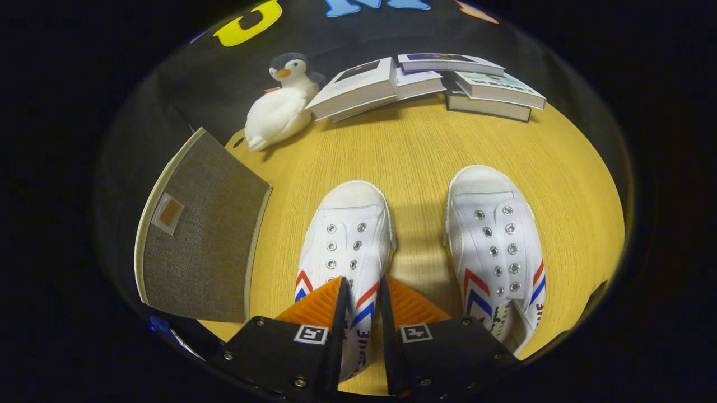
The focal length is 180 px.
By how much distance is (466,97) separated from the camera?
21.9cm

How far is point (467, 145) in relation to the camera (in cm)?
21.7

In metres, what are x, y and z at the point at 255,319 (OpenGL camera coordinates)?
(-0.053, -0.062, -0.061)

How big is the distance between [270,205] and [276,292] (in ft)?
0.534

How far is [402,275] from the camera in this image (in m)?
0.172

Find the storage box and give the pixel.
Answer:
(201, 240)

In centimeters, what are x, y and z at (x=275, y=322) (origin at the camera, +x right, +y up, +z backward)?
(-4.2, -6.2, -6.3)

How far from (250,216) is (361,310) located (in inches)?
9.08

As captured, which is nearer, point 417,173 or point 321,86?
point 417,173

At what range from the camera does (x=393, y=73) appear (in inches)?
9.96

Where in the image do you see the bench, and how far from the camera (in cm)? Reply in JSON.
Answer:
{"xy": [425, 145], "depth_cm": 23.8}

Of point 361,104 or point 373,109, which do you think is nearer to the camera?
point 361,104

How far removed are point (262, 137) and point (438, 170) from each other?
35.2 centimetres

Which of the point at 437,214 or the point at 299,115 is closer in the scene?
the point at 437,214

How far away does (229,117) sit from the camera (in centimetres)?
58.3

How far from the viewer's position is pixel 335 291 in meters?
0.115

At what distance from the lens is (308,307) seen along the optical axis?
0.091 metres

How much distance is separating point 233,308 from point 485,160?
1.384 feet

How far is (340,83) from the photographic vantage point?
0.969 ft
